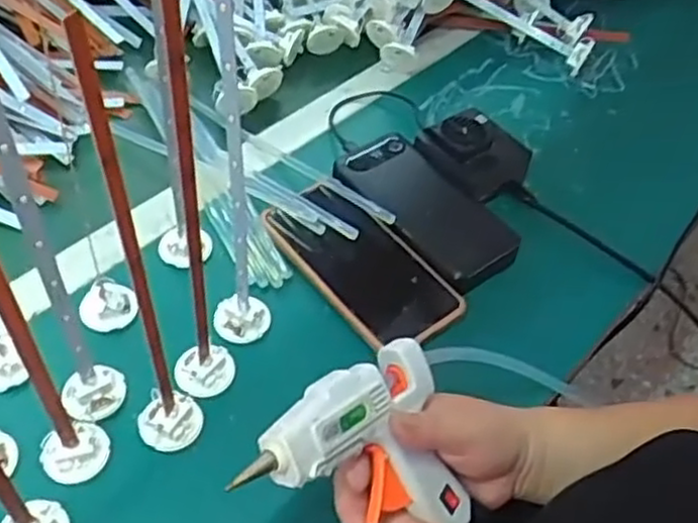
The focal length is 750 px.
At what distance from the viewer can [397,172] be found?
23.88 inches

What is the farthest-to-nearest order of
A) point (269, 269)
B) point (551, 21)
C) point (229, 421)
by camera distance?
point (551, 21) > point (269, 269) > point (229, 421)

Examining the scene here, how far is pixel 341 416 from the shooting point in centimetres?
36.7

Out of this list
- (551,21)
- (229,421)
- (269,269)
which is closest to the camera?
(229,421)

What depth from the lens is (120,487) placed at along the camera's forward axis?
44.9 centimetres

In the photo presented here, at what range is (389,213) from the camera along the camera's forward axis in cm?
57.6

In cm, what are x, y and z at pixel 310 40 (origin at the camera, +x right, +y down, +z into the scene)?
(-3.8, -21.8, 73.9)

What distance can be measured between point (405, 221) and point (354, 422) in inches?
9.26

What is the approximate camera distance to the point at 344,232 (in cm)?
56.9

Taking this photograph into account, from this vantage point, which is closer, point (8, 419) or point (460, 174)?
point (8, 419)

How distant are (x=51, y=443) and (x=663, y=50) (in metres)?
0.691

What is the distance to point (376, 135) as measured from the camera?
2.125 feet

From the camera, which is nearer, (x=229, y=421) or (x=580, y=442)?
(x=580, y=442)

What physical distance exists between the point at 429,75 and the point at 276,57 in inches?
5.92

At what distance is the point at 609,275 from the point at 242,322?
0.939 ft

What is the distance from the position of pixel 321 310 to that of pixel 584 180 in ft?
0.881

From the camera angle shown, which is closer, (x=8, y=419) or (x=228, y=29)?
(x=8, y=419)

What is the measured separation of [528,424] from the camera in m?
0.437

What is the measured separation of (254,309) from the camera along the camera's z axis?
52.4cm

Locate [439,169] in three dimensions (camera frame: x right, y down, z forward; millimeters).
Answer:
(74, -76, 609)

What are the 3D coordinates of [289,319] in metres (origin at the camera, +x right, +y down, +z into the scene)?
(-0.043, 0.042, 0.545)

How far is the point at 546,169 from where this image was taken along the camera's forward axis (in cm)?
64.5

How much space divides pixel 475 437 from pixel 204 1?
0.505 metres
